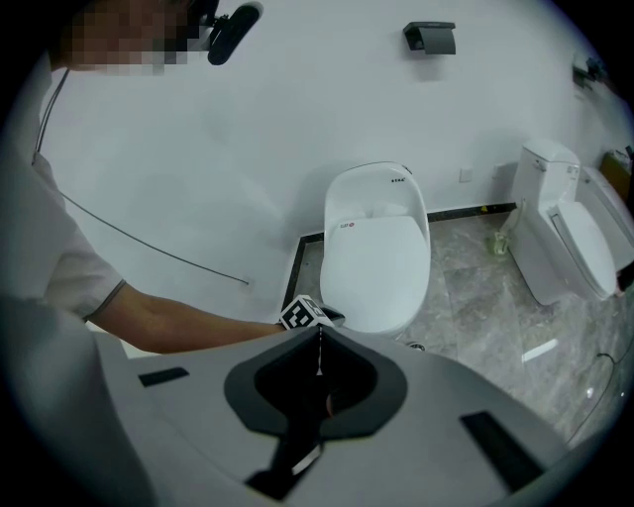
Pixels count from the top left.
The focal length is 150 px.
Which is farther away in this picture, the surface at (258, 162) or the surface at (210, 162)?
surface at (258, 162)

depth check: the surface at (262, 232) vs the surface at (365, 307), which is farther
surface at (262, 232)

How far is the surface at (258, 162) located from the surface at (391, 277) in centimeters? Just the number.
92.3

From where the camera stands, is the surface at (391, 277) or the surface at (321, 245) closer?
surface at (391, 277)

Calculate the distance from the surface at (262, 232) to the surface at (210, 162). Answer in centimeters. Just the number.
50.0

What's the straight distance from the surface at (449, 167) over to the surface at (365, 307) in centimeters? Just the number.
87.2

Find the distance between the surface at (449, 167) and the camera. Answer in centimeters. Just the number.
60.1

